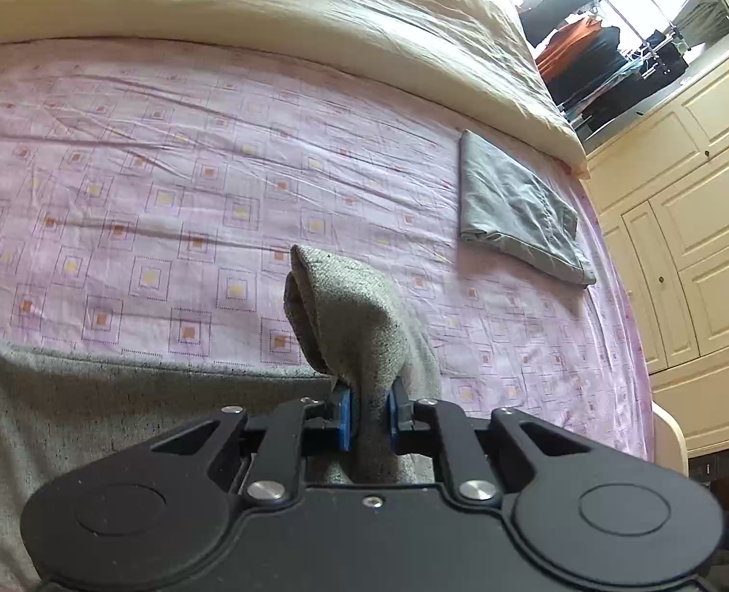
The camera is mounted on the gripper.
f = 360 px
Operator: Give a pixel on any gray pants, and its distance along the optical axis in mm. Not visible? Then just say "not visible".
Robot: (350, 313), 135 millimeters
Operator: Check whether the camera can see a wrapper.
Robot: no
Operator: Locate the bed with one point. Not visible? Then just say "not visible".
Robot: (177, 190)
